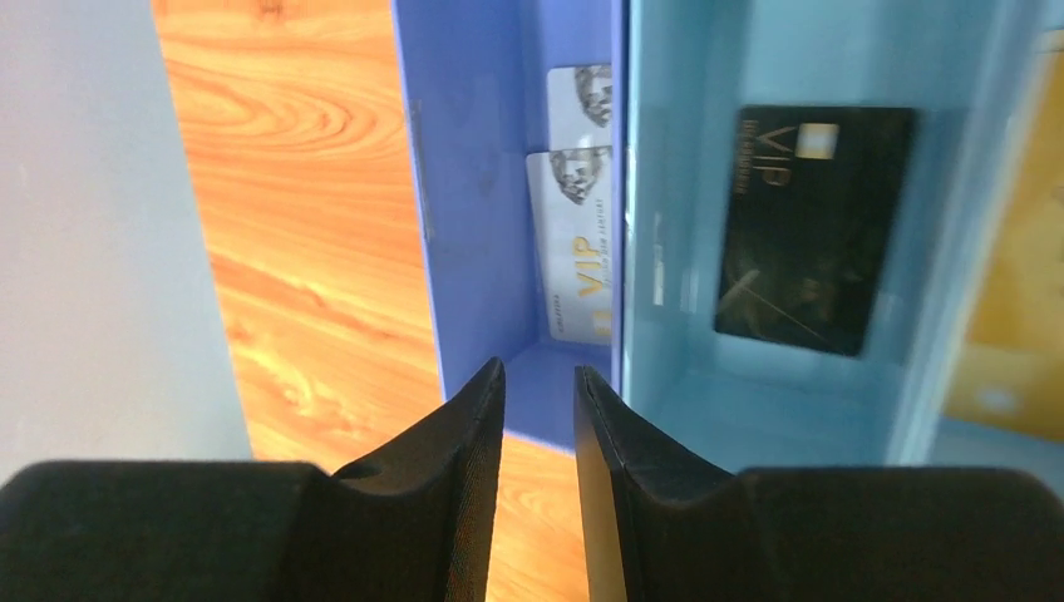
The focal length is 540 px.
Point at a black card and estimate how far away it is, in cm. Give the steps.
Position in the image: (813, 226)
Edge pixels: (799, 346), (829, 107)
Apparent size = sqrt((829 - 799)^2 + (346 - 107)^2) = 241 px
Physical size: about 8.5 cm
Distance from the camera = focal length * physical size / apparent size = 540 * 8.5 / 241 = 19.0 cm
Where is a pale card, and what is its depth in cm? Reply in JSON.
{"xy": [575, 245], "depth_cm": 23.7}
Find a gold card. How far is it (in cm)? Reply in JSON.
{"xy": [1016, 314], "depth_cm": 16.8}
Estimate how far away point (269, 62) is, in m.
0.296
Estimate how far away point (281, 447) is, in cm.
43.9
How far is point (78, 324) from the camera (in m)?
0.370
